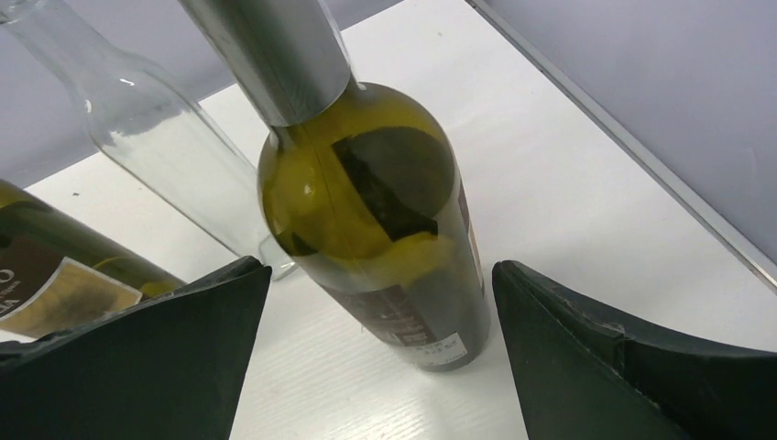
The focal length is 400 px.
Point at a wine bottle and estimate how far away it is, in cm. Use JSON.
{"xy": [363, 188], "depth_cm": 11.8}
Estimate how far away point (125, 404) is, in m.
0.065
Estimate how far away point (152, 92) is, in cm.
21.5
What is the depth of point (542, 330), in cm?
10.6
